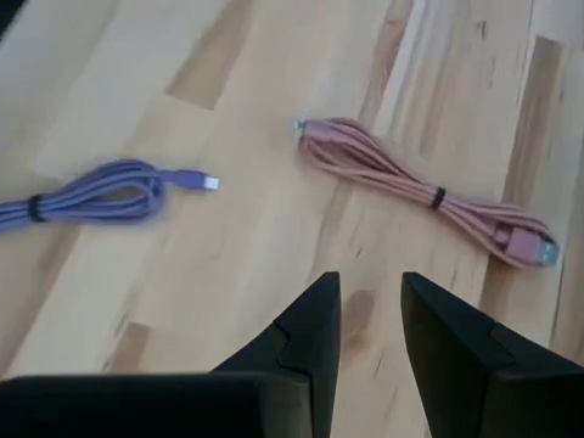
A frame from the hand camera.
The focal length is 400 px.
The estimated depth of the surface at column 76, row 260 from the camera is 0.220 m.
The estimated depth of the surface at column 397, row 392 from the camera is 0.198 m.
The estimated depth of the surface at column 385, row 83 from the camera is 0.244 m.
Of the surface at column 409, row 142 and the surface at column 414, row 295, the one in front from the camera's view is the surface at column 414, row 295.
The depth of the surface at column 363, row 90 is 0.243 m.
